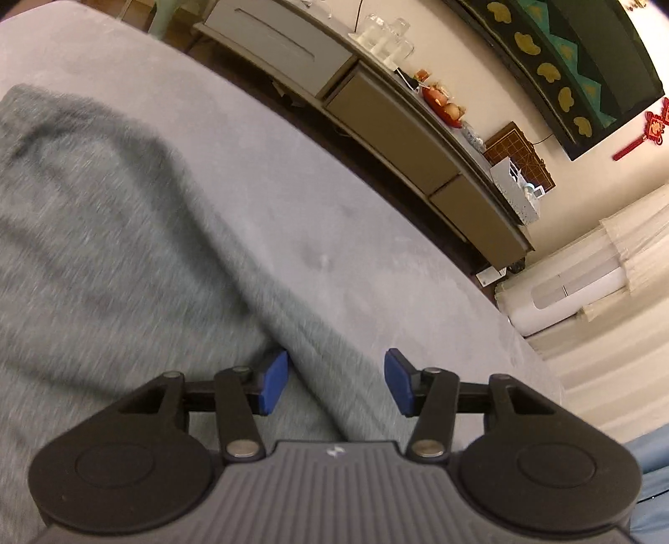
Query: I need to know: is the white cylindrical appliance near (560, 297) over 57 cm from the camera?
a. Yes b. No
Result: a. Yes
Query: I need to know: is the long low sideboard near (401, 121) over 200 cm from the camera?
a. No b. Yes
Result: a. No
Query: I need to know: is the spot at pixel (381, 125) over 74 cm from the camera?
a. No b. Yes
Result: b. Yes
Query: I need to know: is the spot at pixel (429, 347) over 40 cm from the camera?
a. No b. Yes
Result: a. No
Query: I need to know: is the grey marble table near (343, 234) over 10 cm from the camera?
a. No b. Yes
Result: b. Yes
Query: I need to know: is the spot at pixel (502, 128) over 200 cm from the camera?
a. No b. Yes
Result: a. No
